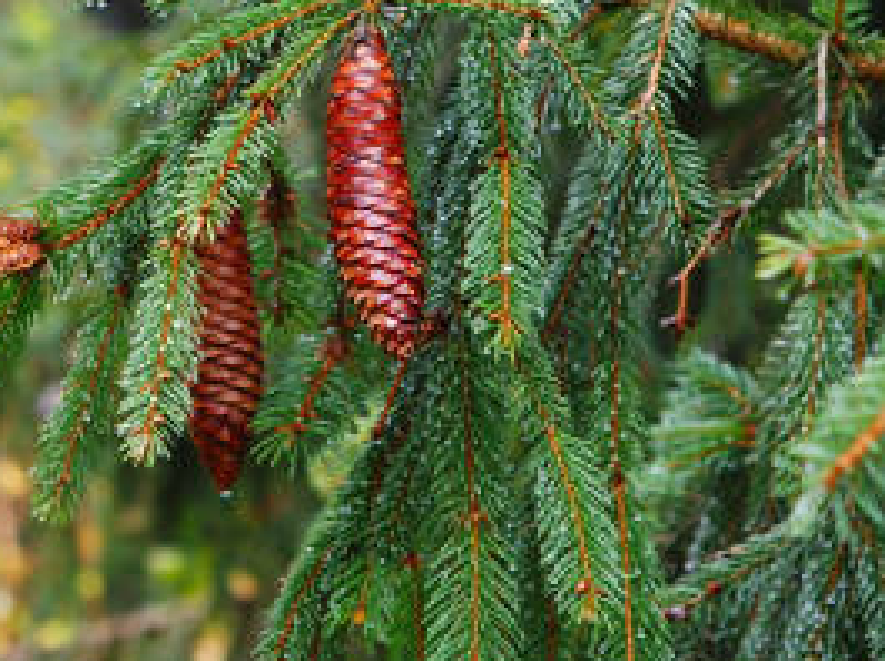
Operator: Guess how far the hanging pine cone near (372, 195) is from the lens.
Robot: around 75.3 cm
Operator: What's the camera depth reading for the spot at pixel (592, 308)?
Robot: around 84.8 cm
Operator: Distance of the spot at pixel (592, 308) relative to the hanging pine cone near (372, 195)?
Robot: around 14.1 cm
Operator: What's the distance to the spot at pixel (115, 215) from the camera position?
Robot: around 82.5 cm
